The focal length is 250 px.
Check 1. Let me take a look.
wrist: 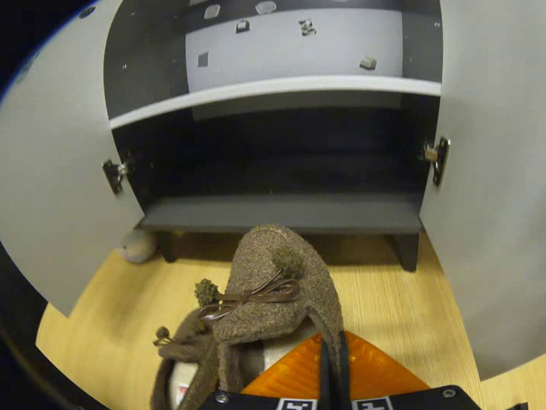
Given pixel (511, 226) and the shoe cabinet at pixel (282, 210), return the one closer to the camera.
It's pixel (511, 226).
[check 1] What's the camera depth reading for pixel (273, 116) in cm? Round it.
Maybe 56 cm.
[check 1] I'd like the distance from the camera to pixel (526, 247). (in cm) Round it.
Maybe 9 cm.
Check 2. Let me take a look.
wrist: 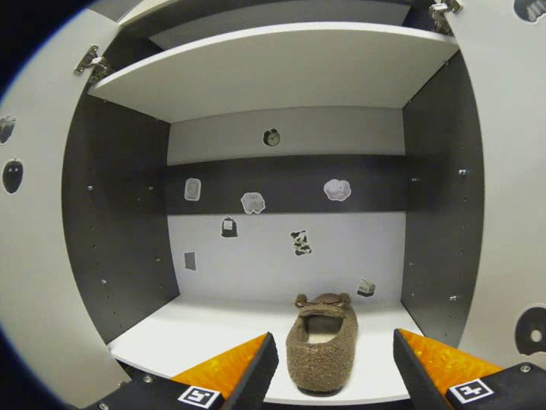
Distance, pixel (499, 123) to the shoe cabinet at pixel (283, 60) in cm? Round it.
About 28 cm.
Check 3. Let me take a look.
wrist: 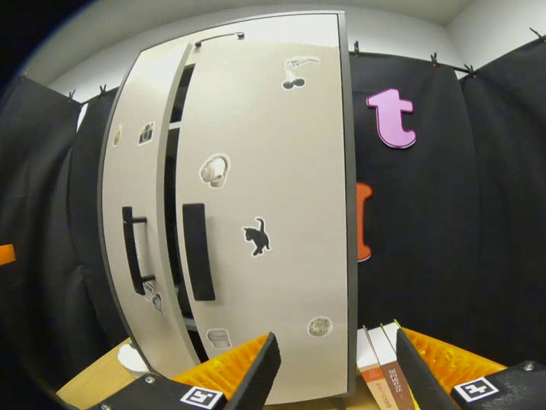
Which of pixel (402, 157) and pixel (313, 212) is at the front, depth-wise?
I'd say pixel (313, 212).
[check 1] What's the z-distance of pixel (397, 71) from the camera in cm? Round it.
Approximately 43 cm.
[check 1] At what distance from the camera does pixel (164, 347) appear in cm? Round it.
23 cm from the camera.
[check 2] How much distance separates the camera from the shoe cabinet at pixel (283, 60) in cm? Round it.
29 cm, roughly.
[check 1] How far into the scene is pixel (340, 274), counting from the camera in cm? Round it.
About 40 cm from the camera.
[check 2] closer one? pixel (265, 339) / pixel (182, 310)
Pixel (265, 339) is nearer.
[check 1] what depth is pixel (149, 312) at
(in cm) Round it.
Close to 38 cm.
